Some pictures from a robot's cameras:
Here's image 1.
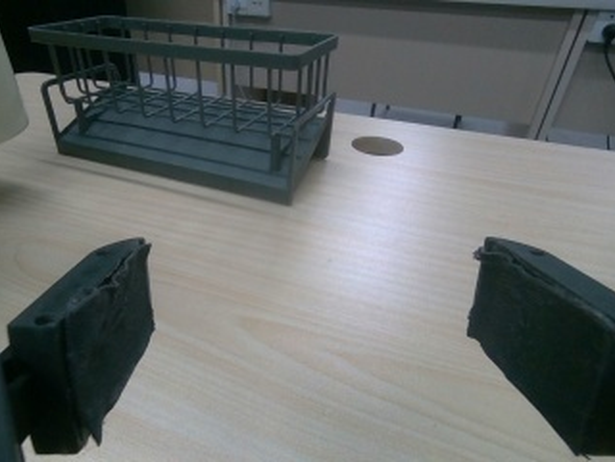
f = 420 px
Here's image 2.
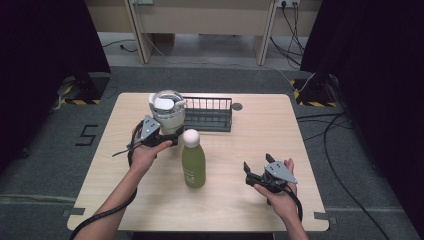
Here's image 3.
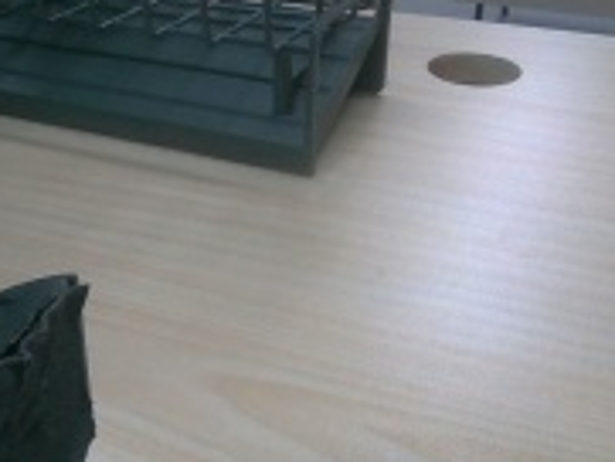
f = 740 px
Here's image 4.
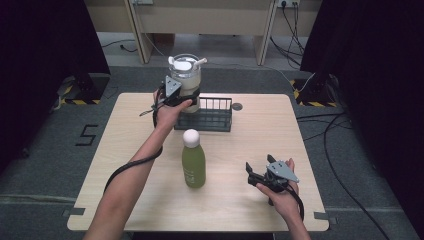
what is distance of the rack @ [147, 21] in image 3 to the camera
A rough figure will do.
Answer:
327 millimetres
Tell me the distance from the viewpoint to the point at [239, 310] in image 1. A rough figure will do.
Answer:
213 millimetres
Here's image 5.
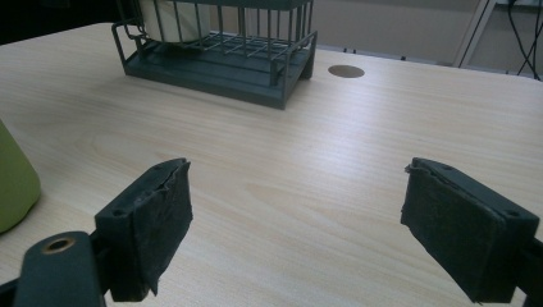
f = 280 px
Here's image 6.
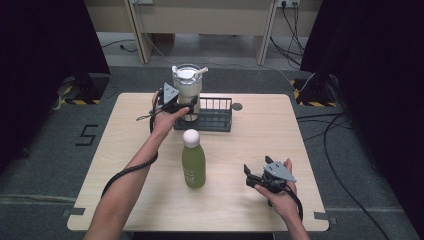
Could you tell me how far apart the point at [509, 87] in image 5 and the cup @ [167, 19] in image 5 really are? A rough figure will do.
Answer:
431 millimetres
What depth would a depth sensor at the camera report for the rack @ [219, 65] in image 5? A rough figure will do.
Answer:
330 millimetres
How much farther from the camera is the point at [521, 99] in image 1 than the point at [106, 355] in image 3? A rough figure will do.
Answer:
1226 millimetres
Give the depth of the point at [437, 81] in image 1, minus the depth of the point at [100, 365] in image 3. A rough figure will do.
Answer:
1265 millimetres
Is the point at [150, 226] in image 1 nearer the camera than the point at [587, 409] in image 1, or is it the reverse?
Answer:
the point at [587, 409] in image 1
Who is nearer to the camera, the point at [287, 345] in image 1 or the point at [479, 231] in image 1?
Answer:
the point at [287, 345] in image 1
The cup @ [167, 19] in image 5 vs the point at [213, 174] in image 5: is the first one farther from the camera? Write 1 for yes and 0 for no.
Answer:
1
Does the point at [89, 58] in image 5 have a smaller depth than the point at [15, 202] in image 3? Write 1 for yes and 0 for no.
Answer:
0
